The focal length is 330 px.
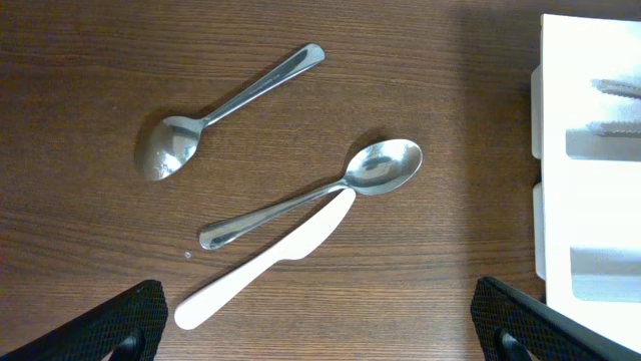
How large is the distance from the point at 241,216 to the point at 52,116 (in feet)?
0.591

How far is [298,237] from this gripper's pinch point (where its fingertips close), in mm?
174

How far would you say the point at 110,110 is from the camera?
0.274 meters

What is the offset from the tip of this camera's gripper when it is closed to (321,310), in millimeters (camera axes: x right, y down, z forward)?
(1, 72, 170)

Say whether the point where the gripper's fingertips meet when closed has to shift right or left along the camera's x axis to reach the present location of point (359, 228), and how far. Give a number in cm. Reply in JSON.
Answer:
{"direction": "right", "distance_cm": 3.3}

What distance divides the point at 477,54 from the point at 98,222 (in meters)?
0.361

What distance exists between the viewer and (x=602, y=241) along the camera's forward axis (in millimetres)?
283

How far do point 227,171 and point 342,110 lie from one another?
11.1cm

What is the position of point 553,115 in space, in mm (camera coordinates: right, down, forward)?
(173, -49, 240)

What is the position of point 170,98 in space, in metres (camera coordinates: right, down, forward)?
(-0.129, -0.071, 0.278)

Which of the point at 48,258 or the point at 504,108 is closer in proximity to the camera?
the point at 48,258

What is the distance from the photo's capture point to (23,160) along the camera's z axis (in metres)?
0.265

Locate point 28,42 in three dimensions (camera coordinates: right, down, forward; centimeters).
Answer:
(-25.1, -11.9, 27.6)

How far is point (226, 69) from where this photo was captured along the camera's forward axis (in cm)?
28.4

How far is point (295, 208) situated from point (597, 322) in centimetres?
23.5

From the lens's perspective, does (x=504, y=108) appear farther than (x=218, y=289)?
Yes

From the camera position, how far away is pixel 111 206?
10.43 inches

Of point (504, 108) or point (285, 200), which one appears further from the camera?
point (504, 108)

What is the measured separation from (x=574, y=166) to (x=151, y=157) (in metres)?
0.366

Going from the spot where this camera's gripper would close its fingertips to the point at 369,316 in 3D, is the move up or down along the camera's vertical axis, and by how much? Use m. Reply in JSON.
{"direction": "down", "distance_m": 0.077}

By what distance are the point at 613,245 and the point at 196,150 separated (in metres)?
0.371

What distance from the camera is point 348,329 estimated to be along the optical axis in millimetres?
265

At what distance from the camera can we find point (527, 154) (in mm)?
291

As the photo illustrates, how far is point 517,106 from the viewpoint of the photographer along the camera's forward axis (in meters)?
0.295

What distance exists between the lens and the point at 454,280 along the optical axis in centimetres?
27.4
